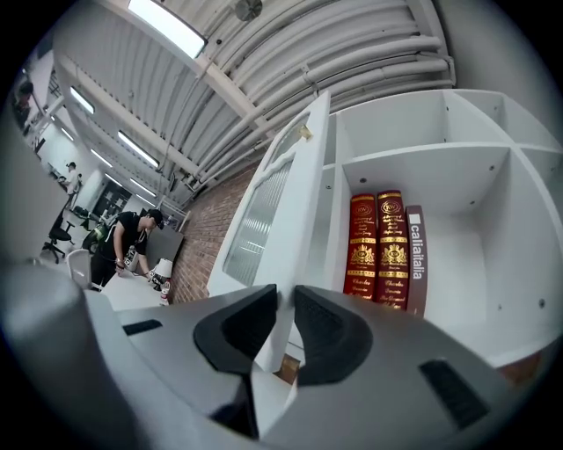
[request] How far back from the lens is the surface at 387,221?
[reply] approx. 20.9 centimetres
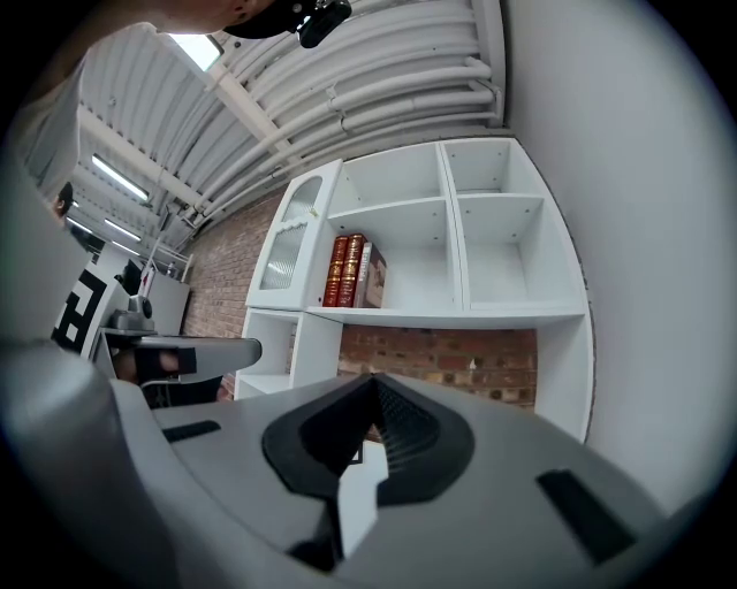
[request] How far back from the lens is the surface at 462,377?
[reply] approx. 53.0 centimetres
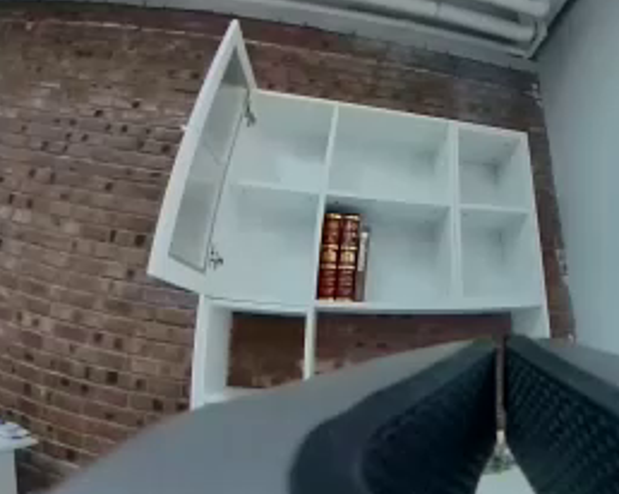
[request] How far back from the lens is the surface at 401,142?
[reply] approx. 130.1 centimetres
